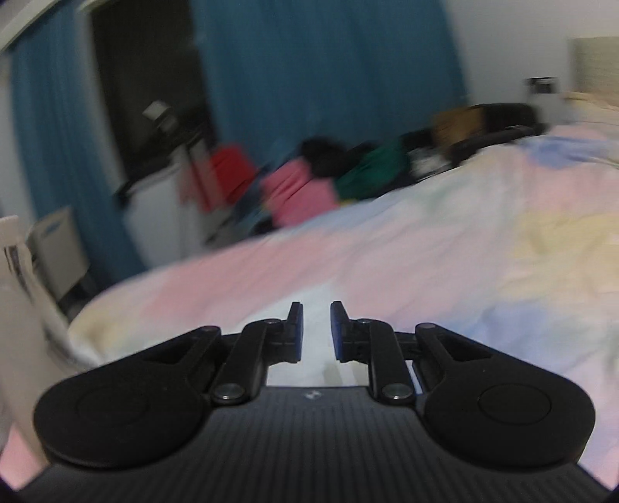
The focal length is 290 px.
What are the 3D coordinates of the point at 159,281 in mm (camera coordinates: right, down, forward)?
(-350, 71, 570)

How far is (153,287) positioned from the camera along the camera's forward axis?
0.56 meters

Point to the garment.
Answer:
[16, 310]

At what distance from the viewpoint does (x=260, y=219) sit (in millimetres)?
1446

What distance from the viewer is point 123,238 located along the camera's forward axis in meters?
1.53

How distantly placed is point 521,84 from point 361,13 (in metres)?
1.10

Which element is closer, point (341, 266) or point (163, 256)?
point (341, 266)

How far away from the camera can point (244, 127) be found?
147.6cm

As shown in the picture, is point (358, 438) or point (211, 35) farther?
point (211, 35)

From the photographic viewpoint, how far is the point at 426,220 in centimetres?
53.2

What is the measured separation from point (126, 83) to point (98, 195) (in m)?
0.77

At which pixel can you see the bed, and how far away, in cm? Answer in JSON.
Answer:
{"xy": [464, 252], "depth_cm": 42.0}

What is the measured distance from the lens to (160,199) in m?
1.61

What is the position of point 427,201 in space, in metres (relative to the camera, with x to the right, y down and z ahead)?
(0.245, -0.108, 0.596)

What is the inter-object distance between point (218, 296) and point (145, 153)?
1.58 meters

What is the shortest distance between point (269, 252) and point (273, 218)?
82.3 cm

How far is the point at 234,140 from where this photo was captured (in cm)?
147.9

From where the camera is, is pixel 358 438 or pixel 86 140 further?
pixel 86 140

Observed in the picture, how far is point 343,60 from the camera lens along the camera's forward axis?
1463mm
